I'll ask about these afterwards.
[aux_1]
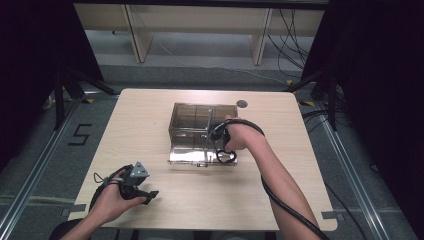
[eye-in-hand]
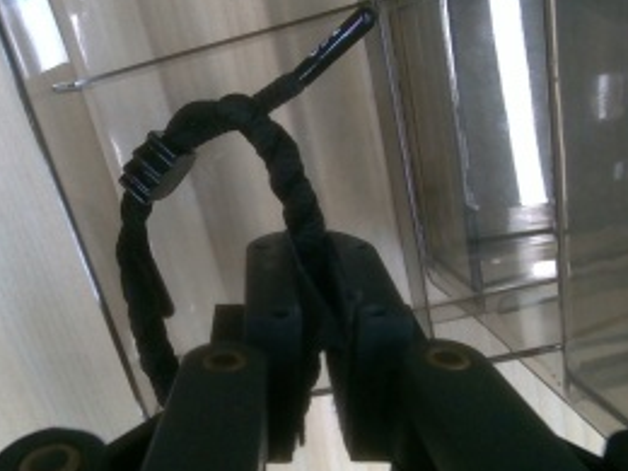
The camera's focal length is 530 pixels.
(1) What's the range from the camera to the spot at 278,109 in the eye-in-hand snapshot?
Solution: 0.155 m
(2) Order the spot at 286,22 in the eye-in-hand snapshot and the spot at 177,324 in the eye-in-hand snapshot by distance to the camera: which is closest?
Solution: The spot at 286,22 in the eye-in-hand snapshot
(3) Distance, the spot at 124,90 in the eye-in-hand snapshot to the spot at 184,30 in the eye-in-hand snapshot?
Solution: 0.024 m
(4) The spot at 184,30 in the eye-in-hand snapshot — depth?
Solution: 0.142 m
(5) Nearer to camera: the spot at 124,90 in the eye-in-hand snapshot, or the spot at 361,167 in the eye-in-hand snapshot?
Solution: The spot at 124,90 in the eye-in-hand snapshot
